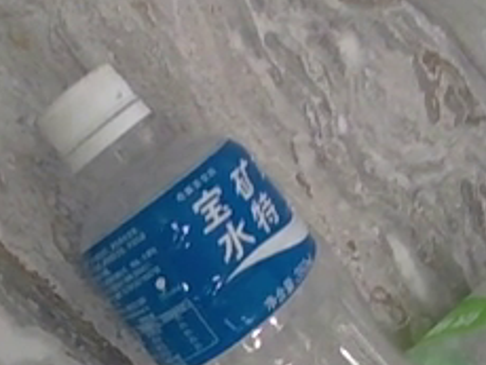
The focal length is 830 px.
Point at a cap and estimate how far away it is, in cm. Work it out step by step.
Location: (100, 110)
Edges: (53, 145), (127, 86)
Size in pixels = √((127 − 53)² + (145 − 86)²) = 95 px
Physical size ≈ 2.9 cm
Depth = focal length × physical size / size in pixels = 830 × 2.9 / 95 = 25.3 cm
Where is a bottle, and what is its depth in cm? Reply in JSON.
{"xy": [246, 311], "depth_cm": 23.5}
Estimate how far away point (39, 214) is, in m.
0.28
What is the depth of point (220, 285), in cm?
23.4
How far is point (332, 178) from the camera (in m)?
0.36
